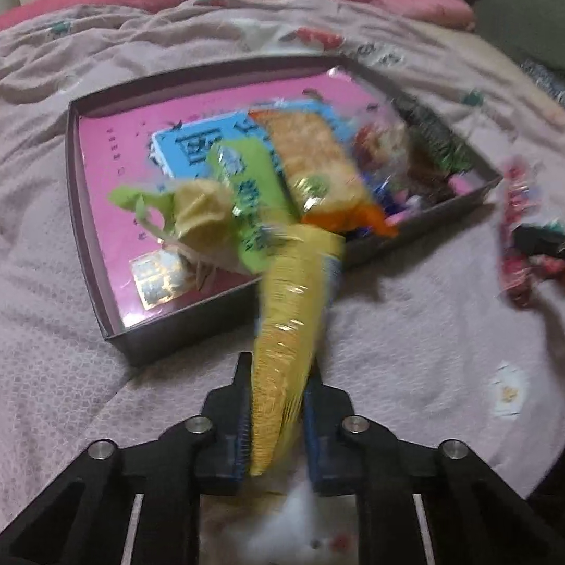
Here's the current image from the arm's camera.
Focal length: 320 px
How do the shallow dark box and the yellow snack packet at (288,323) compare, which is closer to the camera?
Looks like the yellow snack packet.
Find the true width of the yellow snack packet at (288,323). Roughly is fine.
Close to 2 centimetres.
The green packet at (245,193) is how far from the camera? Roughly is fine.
Roughly 15 centimetres from the viewpoint.
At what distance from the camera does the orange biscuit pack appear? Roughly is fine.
Roughly 15 centimetres.
